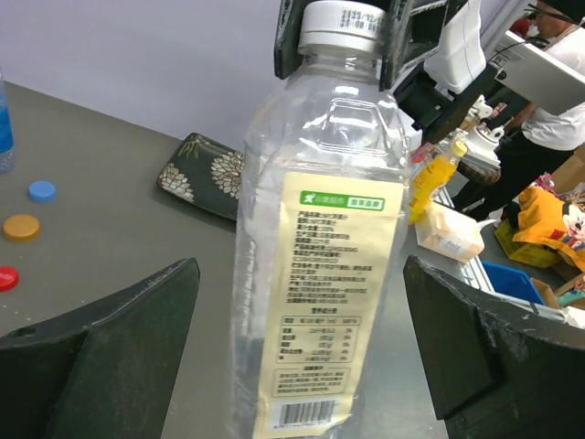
Input: Is the white cap at (352, 25) less than 4 centimeters away from the gripper tips or not?
Output: no
Input: how far away is the red cap at (9, 274) from the camera in this shot
(Unit: centimetres) Round it. Just the number.
Output: 42
Input: hmm, the red cap at (9, 274)... left of my hand or right?
Output: left
